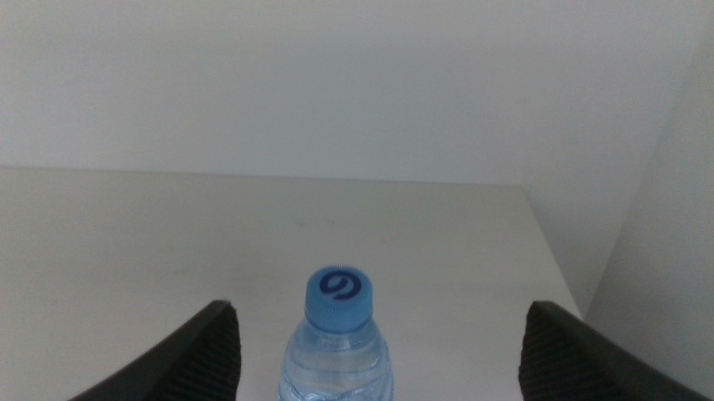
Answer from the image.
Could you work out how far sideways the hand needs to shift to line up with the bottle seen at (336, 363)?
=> left 17 millimetres
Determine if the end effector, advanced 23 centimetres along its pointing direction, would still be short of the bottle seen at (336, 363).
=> no
